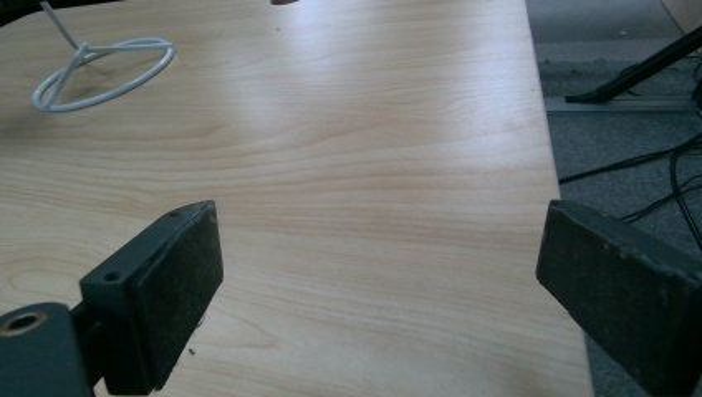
Guess how far point <143, 331> is from the lens. Use centimeters. Answer in a sentence.
=> It's 6.3 cm away.
Point <244, 68>: less than 55 cm from camera? (yes/no)
=> Yes
Is point <487, 325> further away from the camera than point <222, 48>? (yes/no)
=> No
